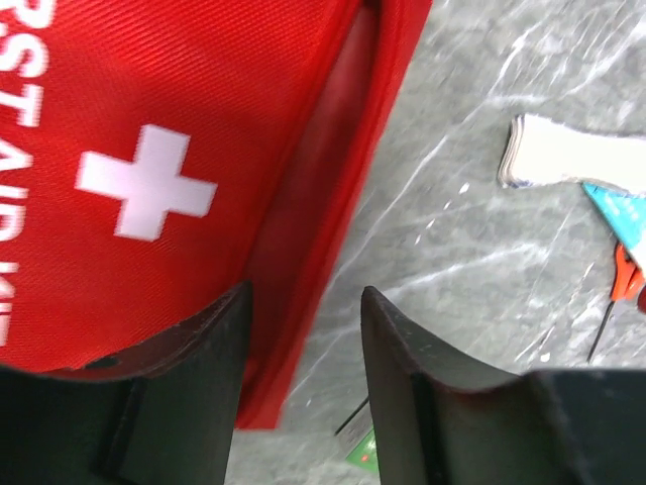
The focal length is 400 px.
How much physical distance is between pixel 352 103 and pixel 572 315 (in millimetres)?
184

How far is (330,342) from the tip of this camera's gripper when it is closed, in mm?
39

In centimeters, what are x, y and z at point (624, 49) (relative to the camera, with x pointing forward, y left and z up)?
(16.7, -12.9, 8.4)

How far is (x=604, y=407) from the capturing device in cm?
3.2

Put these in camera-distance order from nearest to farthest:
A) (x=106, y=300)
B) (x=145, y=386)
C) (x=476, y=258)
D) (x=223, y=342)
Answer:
(x=145, y=386) → (x=223, y=342) → (x=106, y=300) → (x=476, y=258)

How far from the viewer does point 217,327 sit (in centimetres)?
10.0

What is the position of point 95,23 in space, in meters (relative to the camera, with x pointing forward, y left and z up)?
(0.100, 0.058, 0.056)

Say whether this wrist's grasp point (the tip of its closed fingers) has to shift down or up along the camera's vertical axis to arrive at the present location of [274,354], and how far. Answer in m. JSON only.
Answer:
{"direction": "down", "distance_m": 0.025}

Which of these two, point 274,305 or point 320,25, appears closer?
point 320,25

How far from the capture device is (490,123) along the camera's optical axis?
0.161 metres

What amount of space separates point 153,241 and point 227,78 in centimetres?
5.5

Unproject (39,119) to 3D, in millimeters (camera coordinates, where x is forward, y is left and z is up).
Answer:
(103, 74, 33)

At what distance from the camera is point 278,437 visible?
188 mm

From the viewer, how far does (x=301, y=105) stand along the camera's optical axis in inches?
4.75

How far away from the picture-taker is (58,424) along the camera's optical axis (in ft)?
0.150

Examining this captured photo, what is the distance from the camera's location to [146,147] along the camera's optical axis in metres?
0.112

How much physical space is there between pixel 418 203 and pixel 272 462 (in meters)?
0.142

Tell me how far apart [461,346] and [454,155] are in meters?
0.100

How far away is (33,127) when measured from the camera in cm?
10.4

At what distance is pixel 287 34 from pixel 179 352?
0.290 ft

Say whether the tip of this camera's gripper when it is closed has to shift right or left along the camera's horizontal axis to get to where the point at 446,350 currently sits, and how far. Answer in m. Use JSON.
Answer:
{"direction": "right", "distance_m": 0.033}

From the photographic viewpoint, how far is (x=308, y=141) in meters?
0.129

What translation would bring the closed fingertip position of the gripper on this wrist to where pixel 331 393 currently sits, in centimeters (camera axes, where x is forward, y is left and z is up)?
(3.8, -1.1, -5.3)

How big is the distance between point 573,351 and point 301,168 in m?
0.208

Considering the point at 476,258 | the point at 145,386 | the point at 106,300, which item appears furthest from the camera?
the point at 476,258

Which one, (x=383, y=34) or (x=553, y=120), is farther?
(x=553, y=120)

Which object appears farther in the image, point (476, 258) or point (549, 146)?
point (476, 258)
